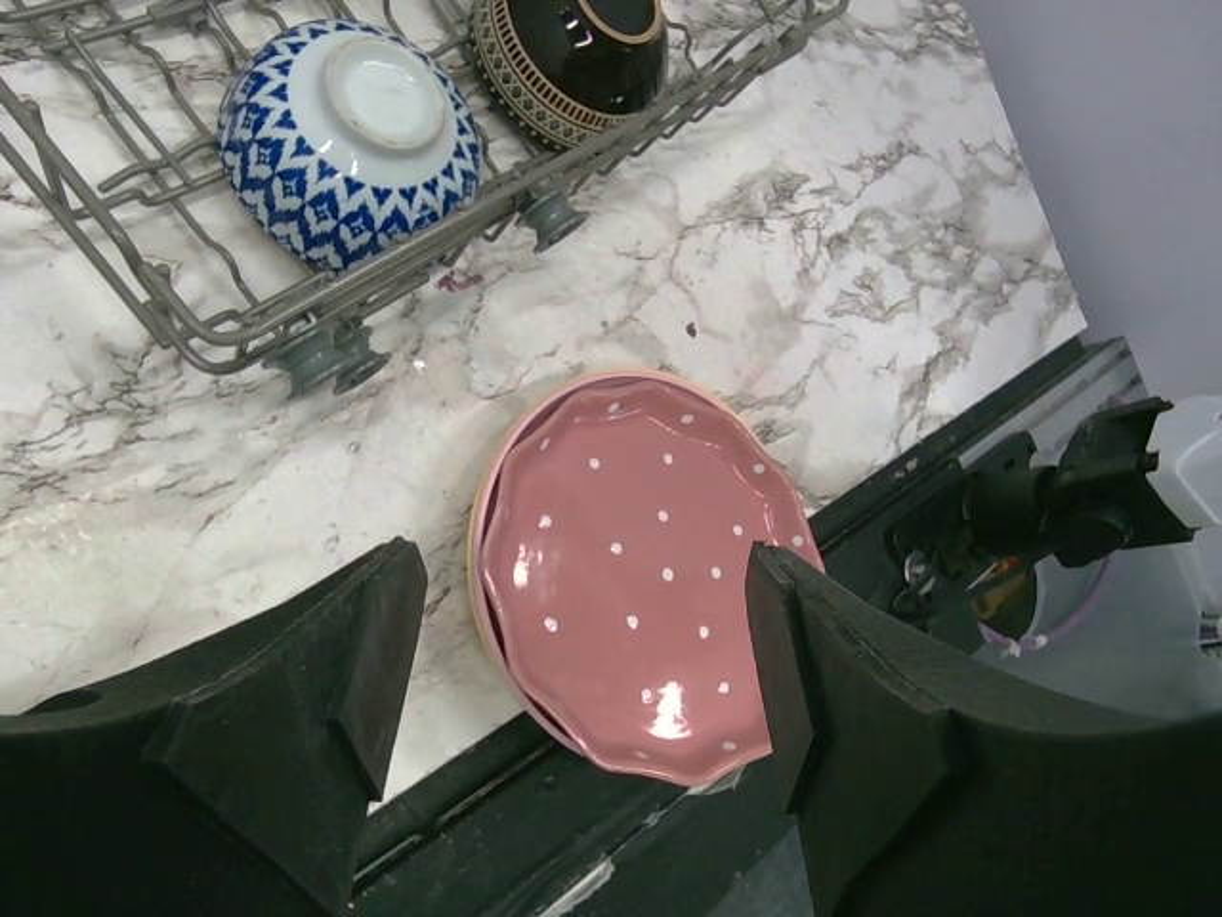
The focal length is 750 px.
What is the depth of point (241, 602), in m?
0.312
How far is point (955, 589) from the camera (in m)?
0.538
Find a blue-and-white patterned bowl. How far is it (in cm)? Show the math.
Location: (346, 132)
Edge pixels: (237, 190), (451, 80)
Size in the image = √((451 - 237)² + (190 - 80)²) = 241 px
Actual size ≈ 10.5 cm
Depth = focal length · actual size / size in the image = 750 · 10.5 / 241 = 32.7 cm
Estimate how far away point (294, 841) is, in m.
0.091
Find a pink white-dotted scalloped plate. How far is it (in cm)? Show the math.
Location: (634, 501)
Edge pixels: (594, 761), (691, 389)
Size in the image = √((691 - 594)² + (761 - 389)²) = 384 px
Actual size ≈ 19.7 cm
Depth = focal length · actual size / size in the image = 750 · 19.7 / 384 = 38.5 cm
